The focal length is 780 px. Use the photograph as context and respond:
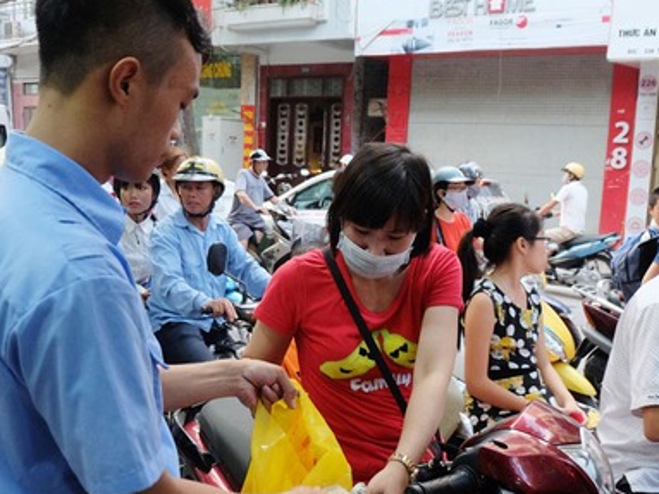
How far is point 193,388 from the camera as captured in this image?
1764 millimetres

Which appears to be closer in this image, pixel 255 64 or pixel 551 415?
pixel 551 415

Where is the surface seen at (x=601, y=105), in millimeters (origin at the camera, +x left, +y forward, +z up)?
(-4487, 12981, 2320)

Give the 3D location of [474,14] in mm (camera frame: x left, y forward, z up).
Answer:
(-2471, 13550, 3956)

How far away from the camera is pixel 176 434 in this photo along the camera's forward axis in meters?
2.92

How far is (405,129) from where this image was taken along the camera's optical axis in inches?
609

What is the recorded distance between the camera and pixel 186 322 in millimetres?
4281

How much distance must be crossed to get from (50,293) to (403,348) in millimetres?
1181

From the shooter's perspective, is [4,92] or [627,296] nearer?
[627,296]

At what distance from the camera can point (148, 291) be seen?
4445mm

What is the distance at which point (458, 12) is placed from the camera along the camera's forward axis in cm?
1371

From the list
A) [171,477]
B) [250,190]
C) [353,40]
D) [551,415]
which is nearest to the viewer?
[171,477]

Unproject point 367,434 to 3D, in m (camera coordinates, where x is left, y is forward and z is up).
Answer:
(-0.10, 2.07, -0.50)

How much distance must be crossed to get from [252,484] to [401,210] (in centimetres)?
76

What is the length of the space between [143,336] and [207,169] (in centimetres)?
336

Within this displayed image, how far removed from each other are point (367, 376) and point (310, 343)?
0.59 feet

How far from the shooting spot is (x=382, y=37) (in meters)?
14.8

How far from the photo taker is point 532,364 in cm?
322

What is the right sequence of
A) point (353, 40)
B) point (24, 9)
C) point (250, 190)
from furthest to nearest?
point (24, 9), point (353, 40), point (250, 190)

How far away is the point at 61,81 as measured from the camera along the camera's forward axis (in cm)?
127

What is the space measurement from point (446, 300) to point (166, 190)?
447 cm

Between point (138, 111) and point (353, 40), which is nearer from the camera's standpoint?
point (138, 111)

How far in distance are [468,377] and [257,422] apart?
1.50m
